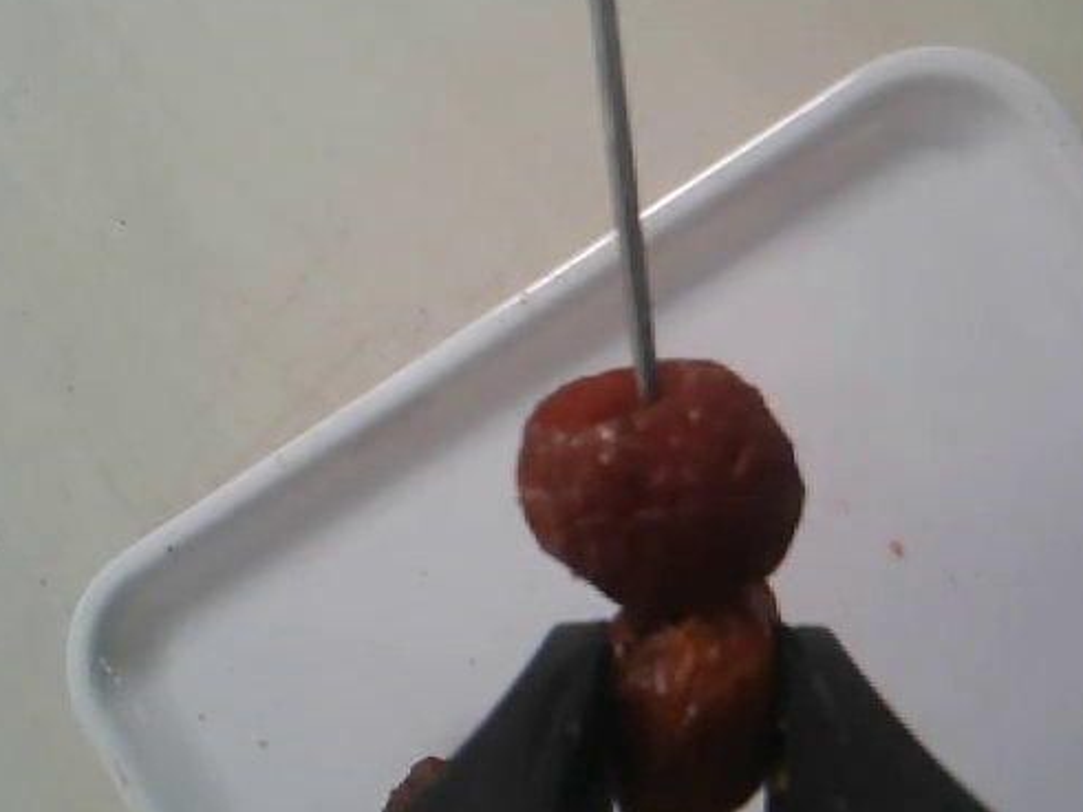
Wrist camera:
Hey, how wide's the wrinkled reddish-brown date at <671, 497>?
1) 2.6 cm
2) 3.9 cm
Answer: 1
